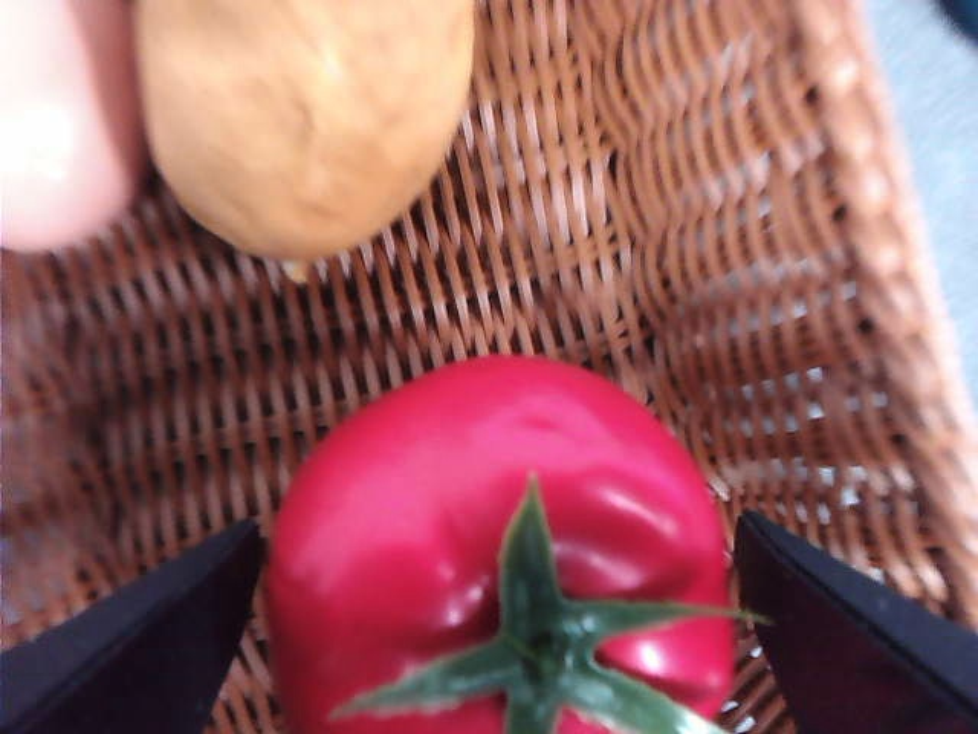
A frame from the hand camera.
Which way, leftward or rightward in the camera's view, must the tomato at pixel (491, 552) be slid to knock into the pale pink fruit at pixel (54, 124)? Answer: leftward
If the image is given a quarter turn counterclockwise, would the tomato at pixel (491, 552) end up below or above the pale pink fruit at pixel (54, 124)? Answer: above
